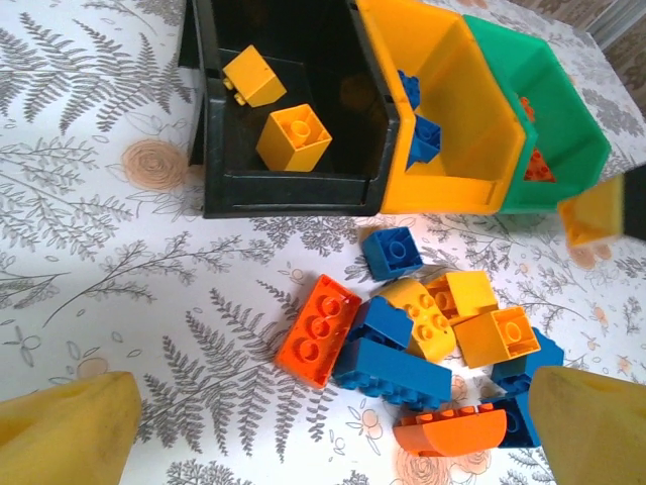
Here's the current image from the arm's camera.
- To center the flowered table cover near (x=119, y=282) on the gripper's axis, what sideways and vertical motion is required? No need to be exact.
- Left by 0.12 metres, down by 0.04 metres.
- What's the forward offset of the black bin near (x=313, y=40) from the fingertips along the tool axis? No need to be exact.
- 0.31 metres.
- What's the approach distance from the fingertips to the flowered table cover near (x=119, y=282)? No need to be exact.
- 0.11 metres.
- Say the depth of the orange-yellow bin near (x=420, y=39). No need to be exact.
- 0.36 metres.
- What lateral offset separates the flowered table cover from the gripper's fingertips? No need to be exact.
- Left by 0.12 metres.
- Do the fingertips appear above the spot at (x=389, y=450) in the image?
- Yes.
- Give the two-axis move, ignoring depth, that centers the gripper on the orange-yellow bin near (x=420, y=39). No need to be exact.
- Right by 0.08 metres, up by 0.08 metres.
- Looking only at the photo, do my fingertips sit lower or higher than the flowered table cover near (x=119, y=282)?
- Lower.
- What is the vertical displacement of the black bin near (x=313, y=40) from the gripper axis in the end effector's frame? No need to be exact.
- Up by 0.08 metres.
